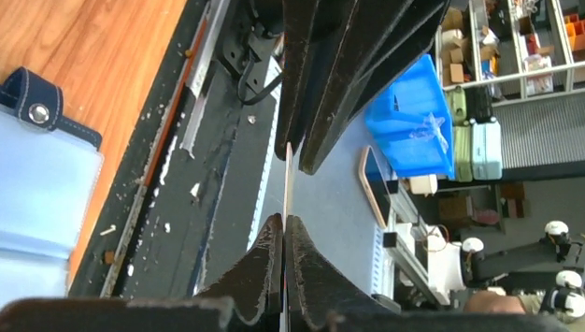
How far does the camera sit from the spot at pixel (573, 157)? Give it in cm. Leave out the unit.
391.8
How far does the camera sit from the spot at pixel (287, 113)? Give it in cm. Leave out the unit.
14.6
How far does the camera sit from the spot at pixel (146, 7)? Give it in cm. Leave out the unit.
31.0
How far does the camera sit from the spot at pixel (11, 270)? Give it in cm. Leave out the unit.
19.4
